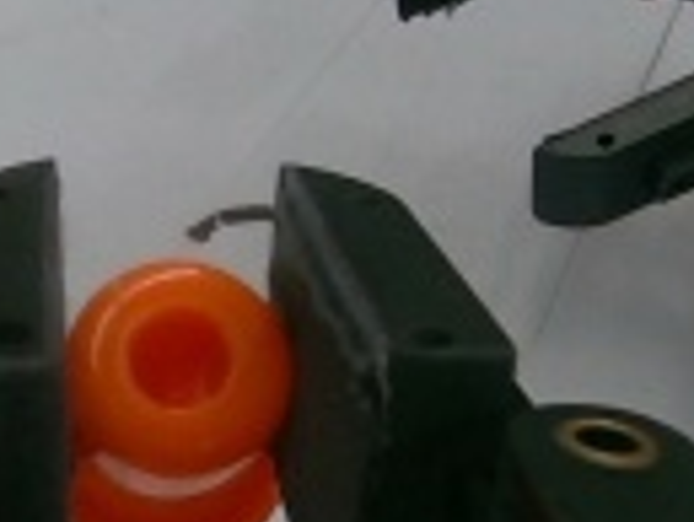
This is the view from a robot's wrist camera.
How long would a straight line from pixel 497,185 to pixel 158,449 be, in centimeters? ~28.4 cm
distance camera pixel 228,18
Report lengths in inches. ~15.6 in
